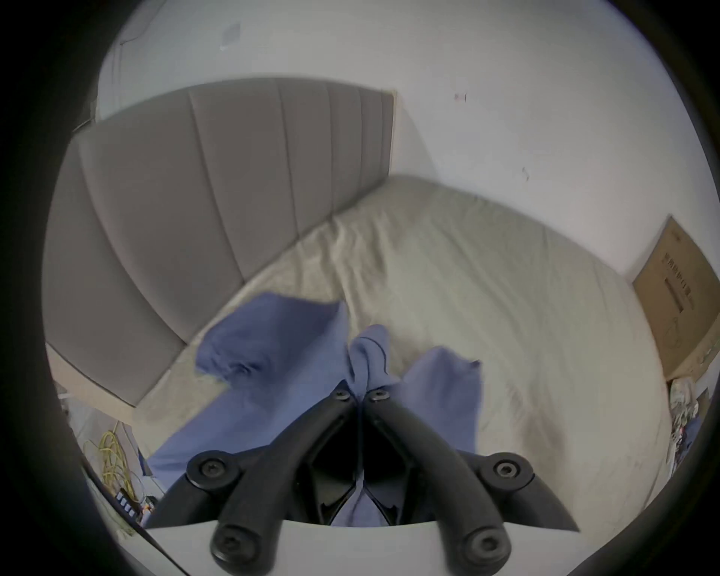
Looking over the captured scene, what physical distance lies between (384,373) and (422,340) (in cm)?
8.4

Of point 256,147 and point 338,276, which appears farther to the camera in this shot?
point 338,276

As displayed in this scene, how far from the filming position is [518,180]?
0.645 meters

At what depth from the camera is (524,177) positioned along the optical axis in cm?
62.2

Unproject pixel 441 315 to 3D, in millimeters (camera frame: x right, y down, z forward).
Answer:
(134, 45, 335)

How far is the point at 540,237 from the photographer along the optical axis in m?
0.575

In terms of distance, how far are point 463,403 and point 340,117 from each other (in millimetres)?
618

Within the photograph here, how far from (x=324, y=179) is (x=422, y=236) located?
10.78 inches

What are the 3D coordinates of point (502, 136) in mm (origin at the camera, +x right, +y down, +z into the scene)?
(556, -597, 565)

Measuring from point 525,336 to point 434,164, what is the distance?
2.607 ft

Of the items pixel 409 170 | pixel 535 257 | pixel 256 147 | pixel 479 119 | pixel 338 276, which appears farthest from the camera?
pixel 409 170

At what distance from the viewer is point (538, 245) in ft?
1.752

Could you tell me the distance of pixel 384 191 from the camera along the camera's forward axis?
0.717 m

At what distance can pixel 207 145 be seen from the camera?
0.639 ft

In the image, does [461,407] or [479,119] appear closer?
[461,407]

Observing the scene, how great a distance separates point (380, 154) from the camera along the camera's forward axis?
0.670m

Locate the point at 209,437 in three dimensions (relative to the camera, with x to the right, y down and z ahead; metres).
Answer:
(-0.189, 0.185, 0.177)

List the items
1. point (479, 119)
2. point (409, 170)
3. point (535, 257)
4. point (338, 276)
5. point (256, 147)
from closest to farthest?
point (256, 147) → point (338, 276) → point (535, 257) → point (479, 119) → point (409, 170)

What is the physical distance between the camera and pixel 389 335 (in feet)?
1.012

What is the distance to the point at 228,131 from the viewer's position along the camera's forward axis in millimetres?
210

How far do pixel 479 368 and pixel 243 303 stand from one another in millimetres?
391

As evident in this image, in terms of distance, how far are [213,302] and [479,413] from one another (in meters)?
0.442

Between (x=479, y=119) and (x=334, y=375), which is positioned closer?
(x=334, y=375)
